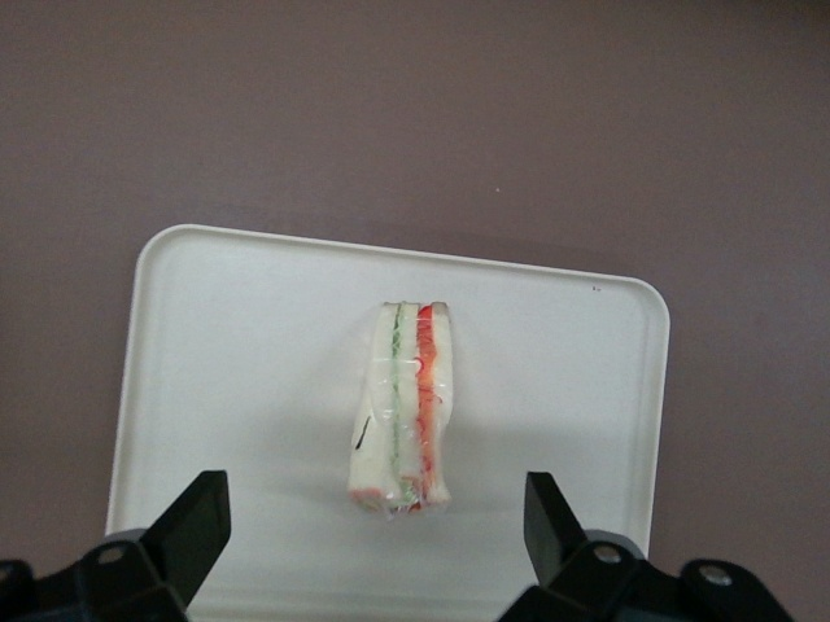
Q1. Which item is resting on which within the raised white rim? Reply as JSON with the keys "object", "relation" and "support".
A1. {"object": "sandwich", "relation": "on", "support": "tray"}

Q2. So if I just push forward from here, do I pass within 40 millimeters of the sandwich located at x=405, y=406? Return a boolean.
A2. True

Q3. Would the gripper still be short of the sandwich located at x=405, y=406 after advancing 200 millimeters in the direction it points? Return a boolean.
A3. False

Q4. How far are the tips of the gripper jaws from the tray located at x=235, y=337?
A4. ~219 millimeters.

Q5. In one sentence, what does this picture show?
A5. A wrapped sandwich lies on a white tray on a brownish surface, with two black gripper fingers at the bottom edge.

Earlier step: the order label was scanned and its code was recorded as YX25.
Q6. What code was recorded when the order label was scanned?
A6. The recorded order label code was YX25.

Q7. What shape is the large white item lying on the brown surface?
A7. Rectangular with rounded corners

